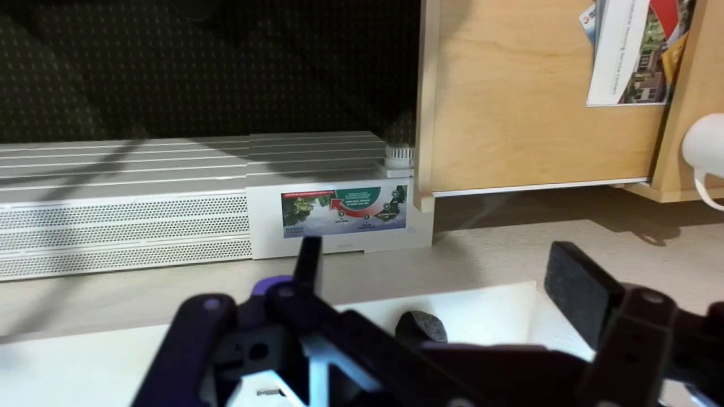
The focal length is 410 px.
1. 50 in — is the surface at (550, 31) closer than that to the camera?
yes
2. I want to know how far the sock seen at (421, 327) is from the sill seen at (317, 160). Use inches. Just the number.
15.1
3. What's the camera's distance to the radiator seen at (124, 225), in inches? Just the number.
23.7
